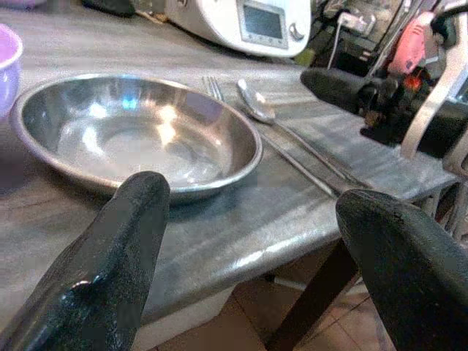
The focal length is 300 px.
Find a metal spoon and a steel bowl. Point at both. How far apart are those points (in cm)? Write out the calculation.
Metal spoon: pixel (260, 111), depth: about 34.9 cm
Steel bowl: pixel (103, 128), depth: about 22.0 cm
Offset in the image plane: about 13.3 cm
Depth offset = 34.9 - 22.0 = 12.9 cm
Straight-line distance = sqrt(offset in the image plane^2 + depth offset^2) = sqrt(13.3^2 + 12.9^2) = 18.5 cm
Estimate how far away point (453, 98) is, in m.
0.235
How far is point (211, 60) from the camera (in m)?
0.498
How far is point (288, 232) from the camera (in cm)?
20.4
